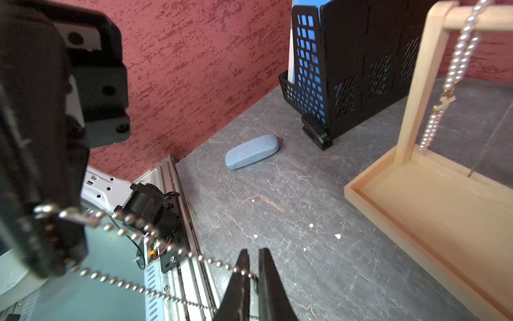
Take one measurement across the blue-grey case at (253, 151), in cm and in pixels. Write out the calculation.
Physical size ≈ 6.3 cm
Edge pixels: (248, 140), (257, 161)
Apparent size = √((257 − 248)² + (161 − 140)²) = 23 px
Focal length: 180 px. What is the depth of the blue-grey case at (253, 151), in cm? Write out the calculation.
Depth = focal length × physical size ÷ apparent size = 180 × 6.3 ÷ 23 = 49.3 cm
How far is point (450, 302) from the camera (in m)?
0.229
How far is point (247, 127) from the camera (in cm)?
62.4
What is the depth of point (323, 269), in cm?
29.9
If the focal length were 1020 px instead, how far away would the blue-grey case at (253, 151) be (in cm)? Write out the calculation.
Depth = focal length × physical size ÷ apparent size = 1020 × 6.3 ÷ 23 = 279.4 cm
